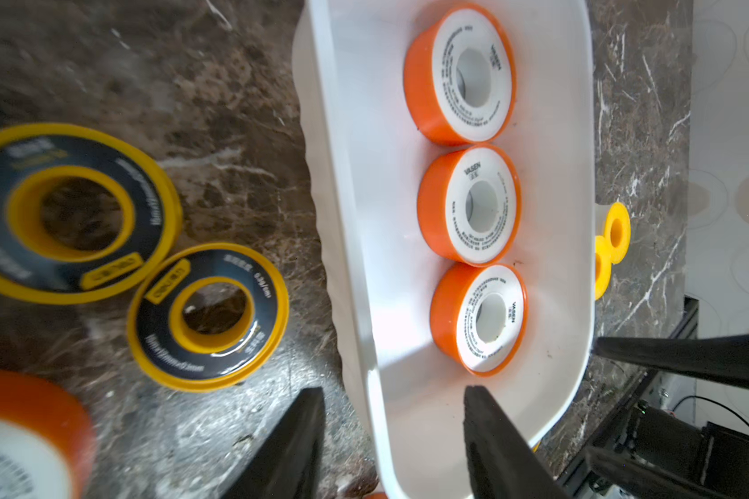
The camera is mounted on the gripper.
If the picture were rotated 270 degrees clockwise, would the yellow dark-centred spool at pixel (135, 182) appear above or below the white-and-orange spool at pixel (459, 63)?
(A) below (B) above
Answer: A
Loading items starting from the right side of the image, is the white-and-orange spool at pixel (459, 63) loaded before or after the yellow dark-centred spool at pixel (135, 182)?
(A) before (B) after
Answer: A
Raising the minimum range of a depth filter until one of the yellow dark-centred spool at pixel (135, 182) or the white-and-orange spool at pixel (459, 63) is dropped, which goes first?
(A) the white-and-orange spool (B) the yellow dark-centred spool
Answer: B
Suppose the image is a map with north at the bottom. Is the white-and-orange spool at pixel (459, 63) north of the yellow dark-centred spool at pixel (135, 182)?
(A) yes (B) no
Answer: B
